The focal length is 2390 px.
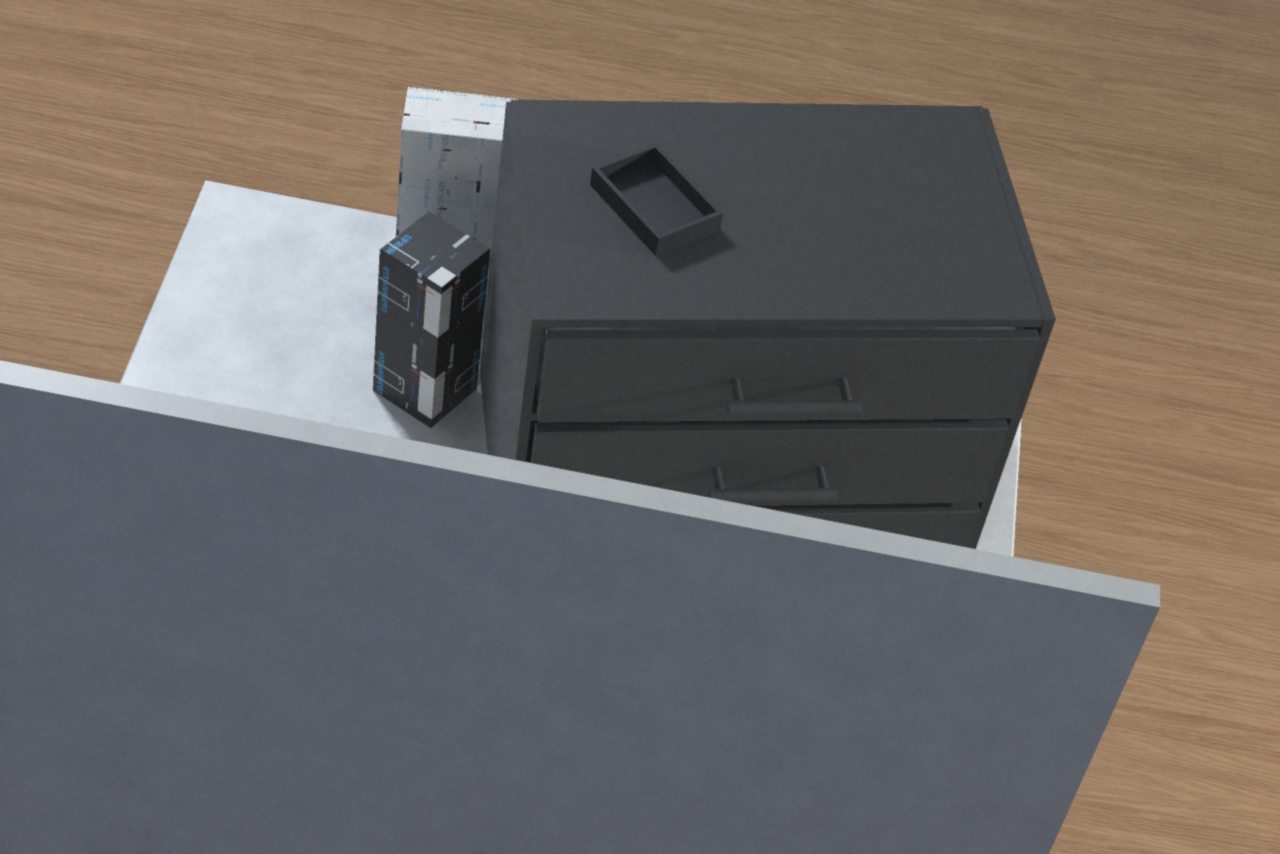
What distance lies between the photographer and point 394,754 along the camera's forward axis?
6.274ft

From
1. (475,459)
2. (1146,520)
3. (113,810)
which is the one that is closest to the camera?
(475,459)

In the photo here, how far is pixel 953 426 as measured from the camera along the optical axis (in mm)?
2089

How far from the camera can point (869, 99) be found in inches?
155.00

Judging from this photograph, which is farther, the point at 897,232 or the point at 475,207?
the point at 475,207

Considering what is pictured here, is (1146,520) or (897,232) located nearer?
(897,232)

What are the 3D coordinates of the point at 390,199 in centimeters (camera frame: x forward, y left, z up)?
(364.2, 38.0, 34.7)

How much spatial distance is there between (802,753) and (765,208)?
0.499 meters

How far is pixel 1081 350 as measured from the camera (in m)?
3.596

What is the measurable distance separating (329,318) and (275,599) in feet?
2.162

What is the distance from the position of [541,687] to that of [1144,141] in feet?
7.907

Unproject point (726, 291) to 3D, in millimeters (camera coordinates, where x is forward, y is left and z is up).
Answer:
(1990, -72, 113)

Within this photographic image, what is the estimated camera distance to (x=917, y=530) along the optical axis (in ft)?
7.180

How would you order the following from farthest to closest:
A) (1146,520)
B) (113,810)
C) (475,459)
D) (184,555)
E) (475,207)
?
(1146,520) → (475,207) → (113,810) → (184,555) → (475,459)

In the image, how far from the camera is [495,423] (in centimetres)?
223.0

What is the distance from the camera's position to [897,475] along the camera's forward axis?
212.6cm

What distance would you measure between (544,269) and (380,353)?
0.363 m

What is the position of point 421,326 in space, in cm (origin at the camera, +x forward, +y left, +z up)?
(223.0, 20.4, 9.4)

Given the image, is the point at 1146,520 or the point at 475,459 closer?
the point at 475,459

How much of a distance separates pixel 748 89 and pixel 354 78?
2.106 ft

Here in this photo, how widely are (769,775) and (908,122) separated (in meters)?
0.644

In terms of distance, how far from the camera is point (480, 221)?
2.348 metres

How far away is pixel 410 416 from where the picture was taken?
2326mm
